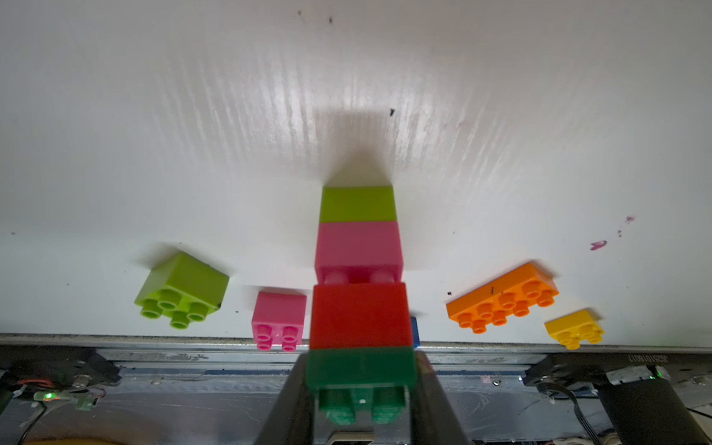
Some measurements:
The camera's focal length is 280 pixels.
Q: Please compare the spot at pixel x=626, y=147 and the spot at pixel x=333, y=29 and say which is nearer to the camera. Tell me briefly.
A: Closer: the spot at pixel x=333, y=29
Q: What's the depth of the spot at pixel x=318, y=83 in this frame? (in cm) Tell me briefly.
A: Estimated at 9.2 centimetres.
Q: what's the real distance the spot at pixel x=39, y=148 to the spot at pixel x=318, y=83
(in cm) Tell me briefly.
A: About 10.5 centimetres.
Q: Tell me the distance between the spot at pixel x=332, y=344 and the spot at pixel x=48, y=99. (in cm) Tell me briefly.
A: Approximately 11.6 centimetres.
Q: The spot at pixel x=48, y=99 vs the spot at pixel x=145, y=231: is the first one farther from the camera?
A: no
